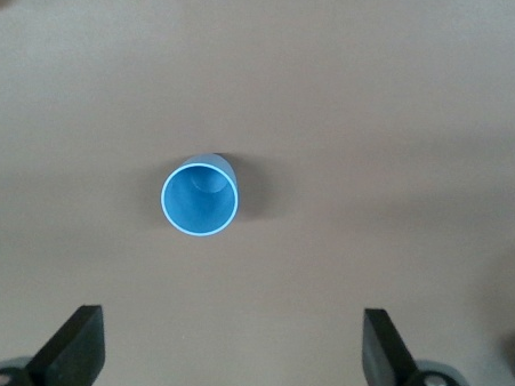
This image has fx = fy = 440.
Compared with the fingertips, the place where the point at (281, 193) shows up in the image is higher.
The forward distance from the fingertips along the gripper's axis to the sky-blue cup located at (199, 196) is 14.7 in.
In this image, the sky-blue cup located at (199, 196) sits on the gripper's left.
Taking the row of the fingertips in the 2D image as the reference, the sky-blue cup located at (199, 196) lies above it.
